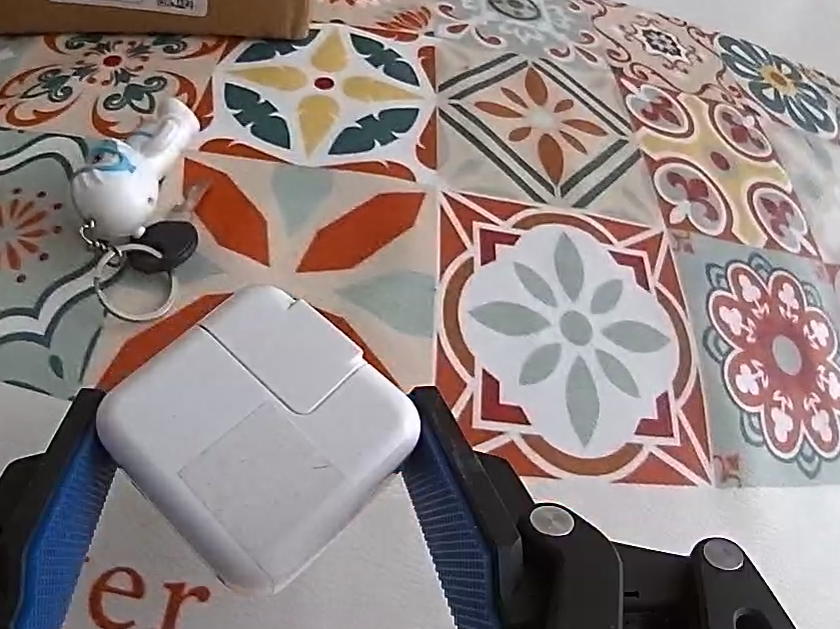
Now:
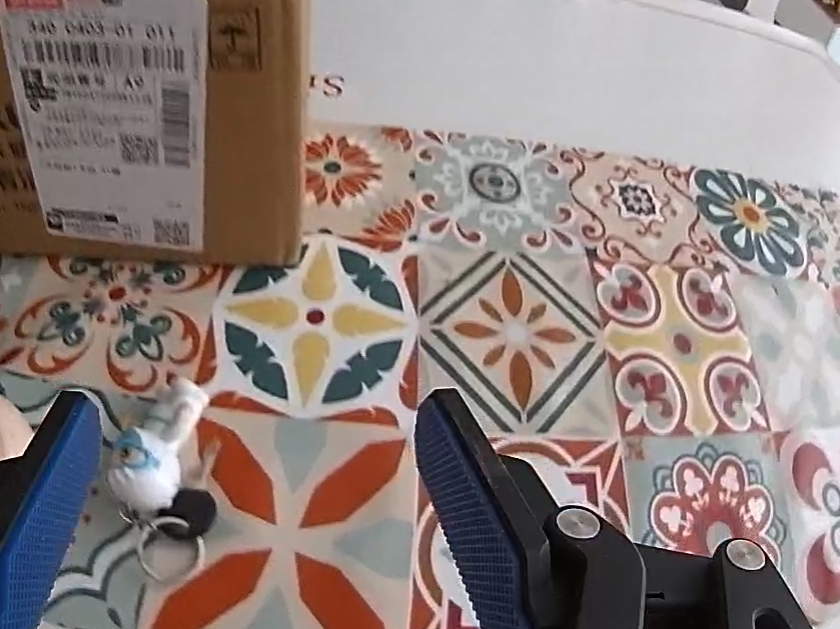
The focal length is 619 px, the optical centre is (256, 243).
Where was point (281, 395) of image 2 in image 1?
[283, 144]
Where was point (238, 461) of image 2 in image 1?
[229, 201]
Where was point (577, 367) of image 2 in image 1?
[611, 157]
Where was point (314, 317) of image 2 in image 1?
[323, 83]
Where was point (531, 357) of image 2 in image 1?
[560, 140]
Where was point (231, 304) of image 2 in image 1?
[233, 69]
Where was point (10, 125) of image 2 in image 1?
out of view
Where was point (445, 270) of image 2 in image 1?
[463, 60]
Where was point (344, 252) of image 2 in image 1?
[357, 37]
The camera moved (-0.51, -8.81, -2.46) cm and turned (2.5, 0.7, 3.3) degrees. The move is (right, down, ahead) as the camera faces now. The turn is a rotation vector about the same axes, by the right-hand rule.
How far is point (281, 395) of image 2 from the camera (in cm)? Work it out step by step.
Match in image 1: (283, 144)
Lens distortion: small
Without the rotation = (283, 144) rotated by (-2.5, -0.7, -3.3) degrees = (270, 170)
Parallax in y = 170 - 395 = -225 px
Pixels from centre = 170 - 243 = -73 px
Depth = (focal length × move down - pixels from centre × move ahead) / parallax = (619 × (-8.81) - (-73) × (-2.46)) / (-225) = (-5453.39 - 179.58) / (-225) = -5632.97 / (-225) = 25.0 cm
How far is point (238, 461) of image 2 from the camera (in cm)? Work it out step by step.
Match in image 1: (229, 201)
Lens distortion: too large to triangulate
Depth ≈ 22.7 cm
